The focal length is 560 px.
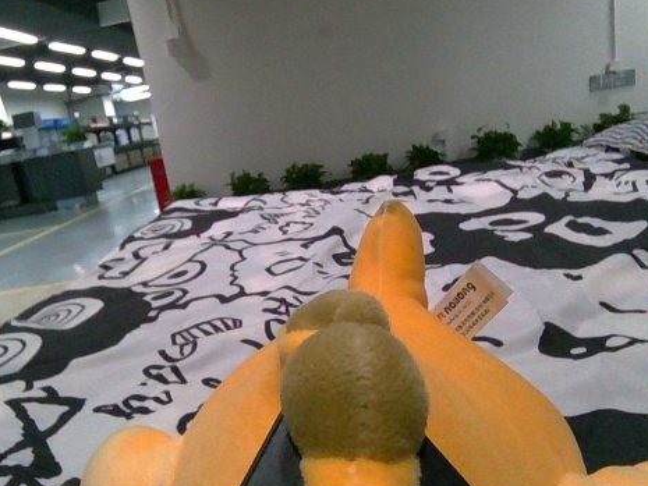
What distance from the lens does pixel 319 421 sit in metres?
0.069

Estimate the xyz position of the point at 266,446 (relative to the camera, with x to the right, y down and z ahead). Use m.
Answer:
(-0.008, 0.029, 0.077)

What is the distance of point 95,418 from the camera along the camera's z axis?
1.415 ft

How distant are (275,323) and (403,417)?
526mm

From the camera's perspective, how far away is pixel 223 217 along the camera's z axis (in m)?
1.219

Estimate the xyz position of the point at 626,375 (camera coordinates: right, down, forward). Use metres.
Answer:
(0.207, 0.091, 0.389)

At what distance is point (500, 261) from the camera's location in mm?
658

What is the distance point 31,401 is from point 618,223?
0.728 metres

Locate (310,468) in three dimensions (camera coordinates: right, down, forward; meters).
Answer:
(-0.002, 0.028, 0.069)

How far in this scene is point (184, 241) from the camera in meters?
1.041

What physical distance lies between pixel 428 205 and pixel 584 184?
0.289 metres

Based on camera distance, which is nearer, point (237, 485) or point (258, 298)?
point (237, 485)

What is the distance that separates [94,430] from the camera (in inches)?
16.22

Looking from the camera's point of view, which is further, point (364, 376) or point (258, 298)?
point (258, 298)

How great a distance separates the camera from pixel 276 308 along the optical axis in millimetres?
636

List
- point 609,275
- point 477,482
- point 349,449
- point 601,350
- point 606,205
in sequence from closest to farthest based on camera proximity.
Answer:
point 349,449, point 477,482, point 601,350, point 609,275, point 606,205

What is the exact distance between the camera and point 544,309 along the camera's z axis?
50.7 cm

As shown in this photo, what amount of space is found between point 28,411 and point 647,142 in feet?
4.320

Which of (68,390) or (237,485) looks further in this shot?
(68,390)

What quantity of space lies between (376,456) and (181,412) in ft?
1.289

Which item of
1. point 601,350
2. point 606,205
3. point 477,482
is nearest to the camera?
point 477,482

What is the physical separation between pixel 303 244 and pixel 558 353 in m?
0.512

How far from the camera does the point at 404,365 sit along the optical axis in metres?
0.074
